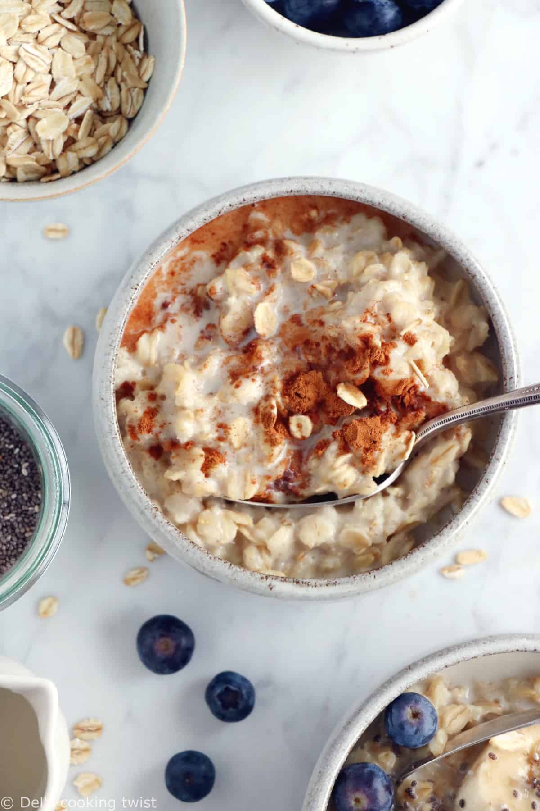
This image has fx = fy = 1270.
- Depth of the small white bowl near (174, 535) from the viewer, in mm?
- 346 mm.
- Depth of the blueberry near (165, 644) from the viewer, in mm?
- 388 mm.
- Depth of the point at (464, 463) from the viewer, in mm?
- 370 mm.
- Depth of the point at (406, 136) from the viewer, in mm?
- 402 mm.
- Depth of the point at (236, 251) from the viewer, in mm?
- 372 mm.
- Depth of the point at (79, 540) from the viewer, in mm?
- 392 mm.
